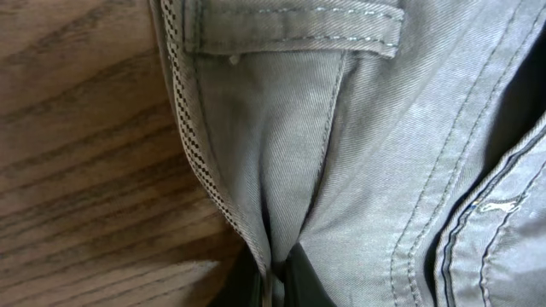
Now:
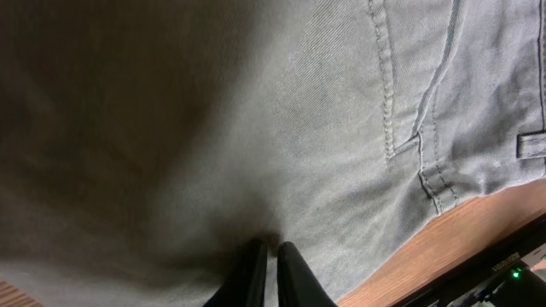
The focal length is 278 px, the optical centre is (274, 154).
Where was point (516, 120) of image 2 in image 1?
out of view
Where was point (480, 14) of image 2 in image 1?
out of view
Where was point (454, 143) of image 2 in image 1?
out of view
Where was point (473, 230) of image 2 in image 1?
out of view
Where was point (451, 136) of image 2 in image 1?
out of view
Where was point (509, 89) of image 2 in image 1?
out of view
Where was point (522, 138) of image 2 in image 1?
out of view
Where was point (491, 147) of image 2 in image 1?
out of view
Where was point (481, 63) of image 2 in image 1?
out of view
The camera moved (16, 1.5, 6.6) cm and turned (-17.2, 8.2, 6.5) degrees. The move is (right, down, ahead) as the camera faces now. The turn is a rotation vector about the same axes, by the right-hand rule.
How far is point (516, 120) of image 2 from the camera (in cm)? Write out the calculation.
Match in image 1: out of view, so can't triangulate
Estimated depth ≈ 19.6 cm
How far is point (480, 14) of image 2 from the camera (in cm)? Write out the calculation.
Match in image 1: out of view, so can't triangulate
Estimated depth ≈ 14.1 cm
